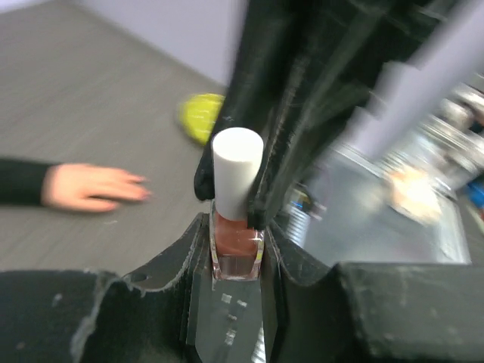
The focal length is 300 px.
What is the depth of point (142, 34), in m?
0.836
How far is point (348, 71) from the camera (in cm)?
12.3
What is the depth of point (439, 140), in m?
1.153
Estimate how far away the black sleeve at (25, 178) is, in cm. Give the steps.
Physical span ≈ 6.3 cm
Edge pixels: (24, 204), (26, 160)
Apparent span = √((26 - 24)² + (204 - 160)²) = 44 px
Depth = focal length × physical span / apparent span = 300 × 6.3 / 44 = 43.0 cm
